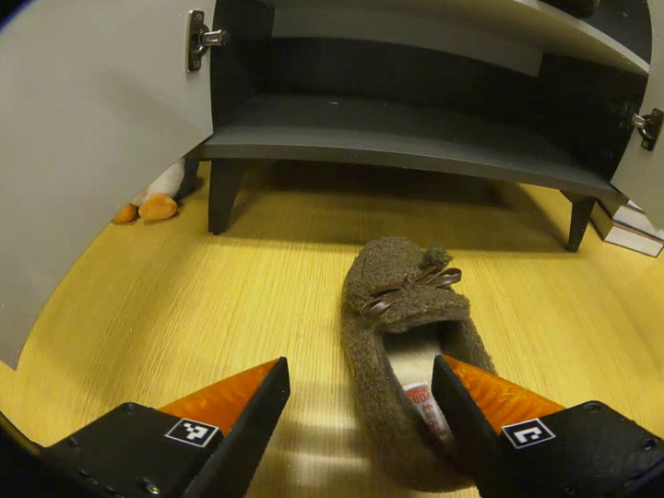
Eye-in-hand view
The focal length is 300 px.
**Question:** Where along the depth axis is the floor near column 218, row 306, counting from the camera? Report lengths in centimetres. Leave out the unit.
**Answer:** 24.7

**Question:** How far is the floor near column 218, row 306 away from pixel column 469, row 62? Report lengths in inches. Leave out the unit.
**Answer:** 21.0

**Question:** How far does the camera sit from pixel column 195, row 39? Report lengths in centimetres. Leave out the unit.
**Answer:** 15.4

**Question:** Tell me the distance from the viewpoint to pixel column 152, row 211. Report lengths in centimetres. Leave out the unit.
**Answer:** 32.4

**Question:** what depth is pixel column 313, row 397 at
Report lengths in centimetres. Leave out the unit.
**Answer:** 18.7

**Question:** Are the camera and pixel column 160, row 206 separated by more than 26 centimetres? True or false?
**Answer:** true

